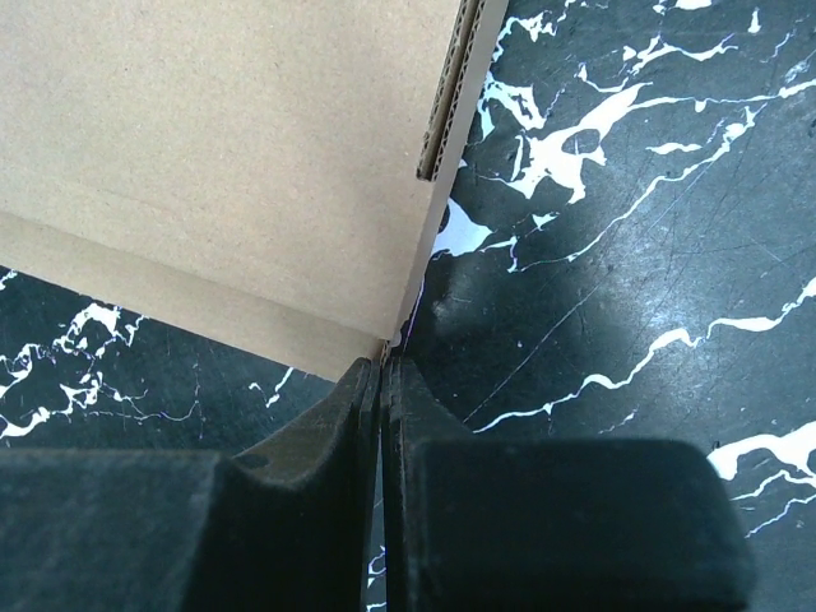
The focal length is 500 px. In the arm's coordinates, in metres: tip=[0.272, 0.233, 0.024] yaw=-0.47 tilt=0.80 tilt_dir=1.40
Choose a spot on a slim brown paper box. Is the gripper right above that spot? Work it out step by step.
Slim brown paper box: at (211, 158)
Where the gripper would land: (381, 367)
Offset right in the image ≈ -0.042 m
Offset up in the image ≈ 0.059 m
Image right, in the arm's axes = (cos(yaw), sin(yaw)) = (cos(-0.47), sin(-0.47)) = (0.892, -0.453)
Image up, in the arm's axes = (-sin(yaw), cos(yaw)) = (0.453, 0.892)
Move = offset right × image right + offset up × image up = -0.042 × (0.892, -0.453) + 0.059 × (0.453, 0.892) = (-0.011, 0.072) m
Goal = tip + move = (0.272, 0.233) + (-0.011, 0.072) = (0.261, 0.305) m
Length of the move = √((-0.011)² + 0.072²) = 0.073 m
Lined up (within 0.02 m)? 0.073 ≥ 0.02, so no
